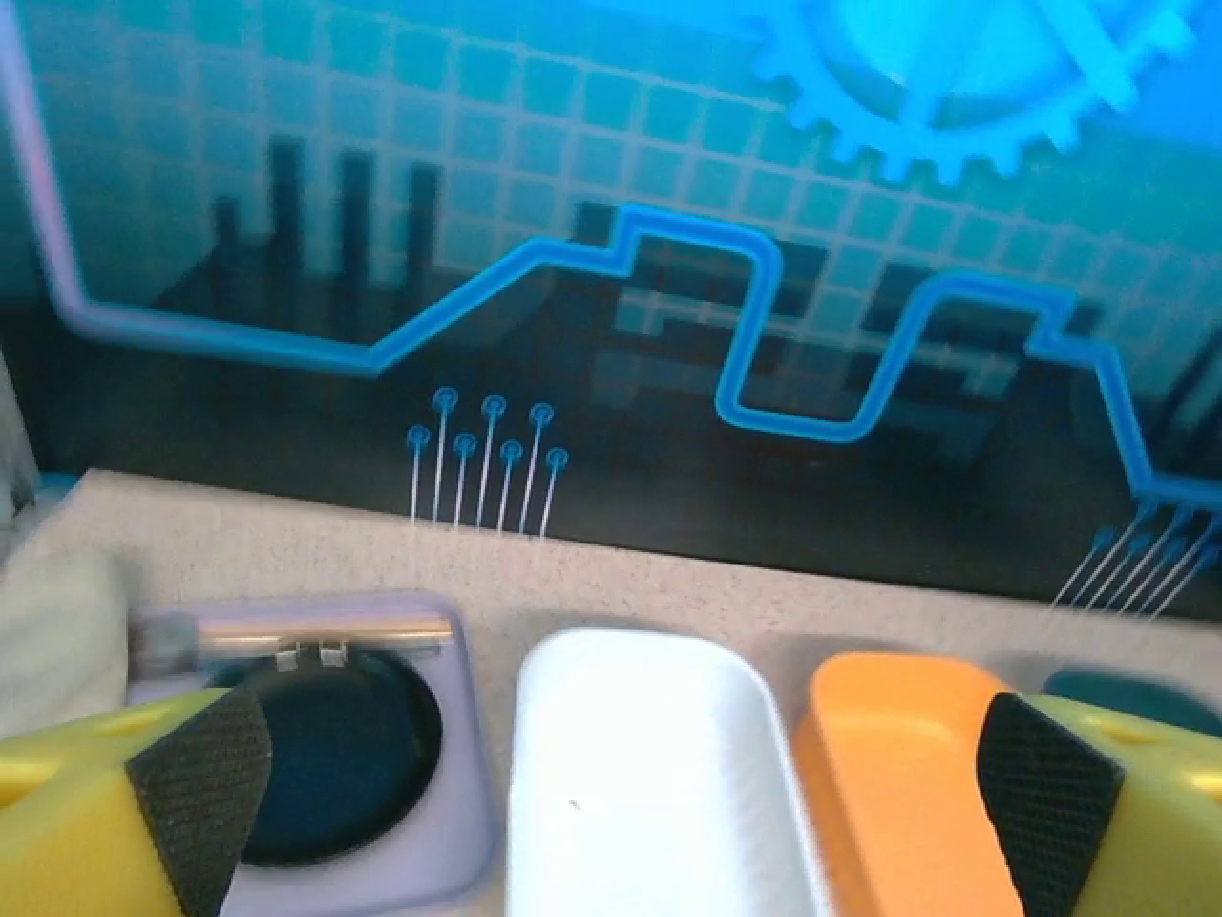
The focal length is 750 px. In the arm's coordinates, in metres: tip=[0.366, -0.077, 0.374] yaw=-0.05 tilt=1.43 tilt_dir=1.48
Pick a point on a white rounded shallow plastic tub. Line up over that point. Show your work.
White rounded shallow plastic tub: pixel (655, 793)
Going straight down, the gripper lands: below the picture
Gap right in the picture ≈ 0.112 m
Gap up in the picture ≈ 0.206 m
Picture right, in the arm's axes = (cos(yaw), sin(yaw)) = (cos(-0.05), sin(-0.05)) = (0.999, -0.050)
Picture up, in the arm's axes = (-sin(yaw), cos(yaw)) = (0.050, 0.999)
Move = gap right × picture right + gap up × picture up = 0.112 × (0.999, -0.050) + 0.206 × (0.050, 0.999) = (0.122, 0.200) m
Goal = tip + move = (0.366, -0.077) + (0.122, 0.200) = (0.488, 0.123) m
Length of the move = √(0.122² + 0.200²) = 0.234 m
Lined up to begin with (within 0.02 m)? 0.234 ≥ 0.02, so no
